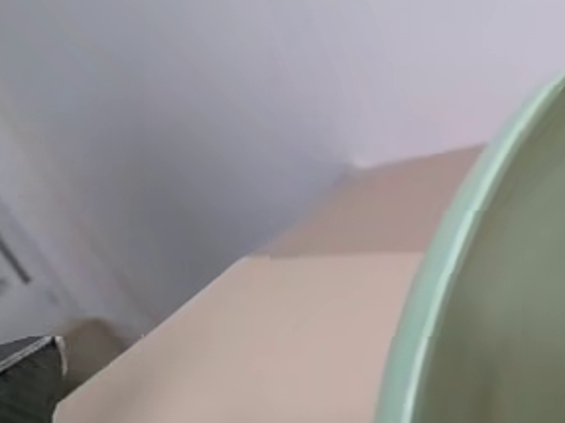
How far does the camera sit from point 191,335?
0.741 m

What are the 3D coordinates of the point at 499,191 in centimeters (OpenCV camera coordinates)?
(3.2, -0.3, 11.7)

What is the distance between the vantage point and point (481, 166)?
11.0 cm

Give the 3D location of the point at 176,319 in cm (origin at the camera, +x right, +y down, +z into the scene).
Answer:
(-11.2, 11.6, 81.4)

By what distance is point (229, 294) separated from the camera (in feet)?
2.605

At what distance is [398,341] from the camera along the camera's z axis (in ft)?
0.327

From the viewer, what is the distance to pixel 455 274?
10.2 cm

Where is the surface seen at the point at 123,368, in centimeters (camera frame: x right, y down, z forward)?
(-16.1, 15.9, 76.6)

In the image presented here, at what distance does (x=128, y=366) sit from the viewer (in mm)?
761

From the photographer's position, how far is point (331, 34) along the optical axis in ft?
2.948

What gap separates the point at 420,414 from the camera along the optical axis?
0.096m

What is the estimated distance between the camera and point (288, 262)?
783 mm
